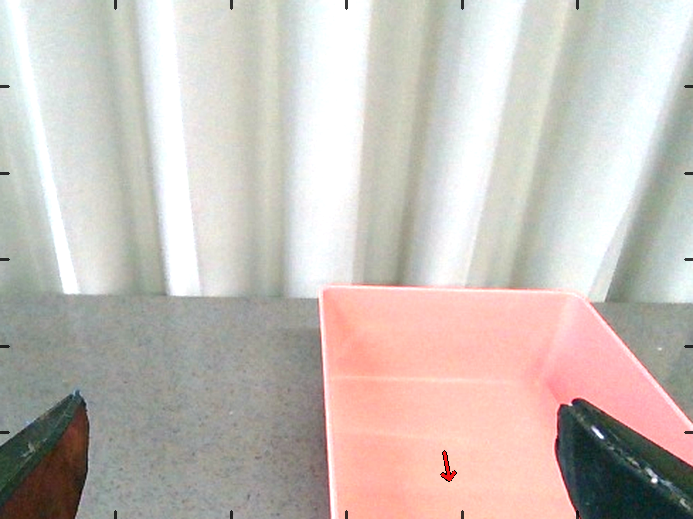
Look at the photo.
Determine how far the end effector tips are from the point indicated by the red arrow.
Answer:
16.2 inches
